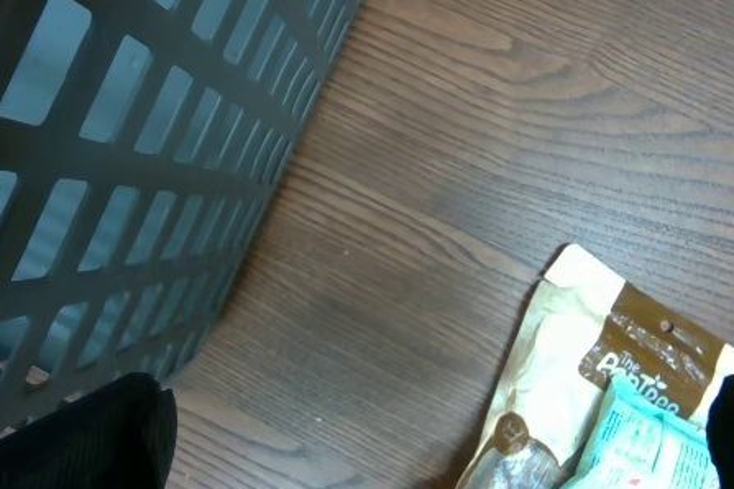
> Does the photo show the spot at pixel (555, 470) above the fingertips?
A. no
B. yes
A
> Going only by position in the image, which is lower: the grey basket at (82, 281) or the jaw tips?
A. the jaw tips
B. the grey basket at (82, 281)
A
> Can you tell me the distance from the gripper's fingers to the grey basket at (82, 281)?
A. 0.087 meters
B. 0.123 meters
B
